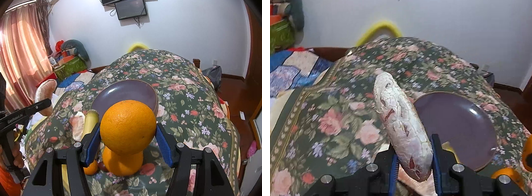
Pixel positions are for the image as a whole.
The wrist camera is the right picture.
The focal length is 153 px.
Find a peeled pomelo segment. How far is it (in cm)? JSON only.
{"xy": [401, 124], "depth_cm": 9.2}
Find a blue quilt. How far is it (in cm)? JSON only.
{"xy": [291, 71], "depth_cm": 59.8}
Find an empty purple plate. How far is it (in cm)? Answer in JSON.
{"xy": [460, 119], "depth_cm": 32.3}
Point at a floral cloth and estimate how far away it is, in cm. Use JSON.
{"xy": [316, 128], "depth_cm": 21.4}
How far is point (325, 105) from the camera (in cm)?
25.8
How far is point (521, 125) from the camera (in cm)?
38.6
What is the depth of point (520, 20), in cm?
134.7
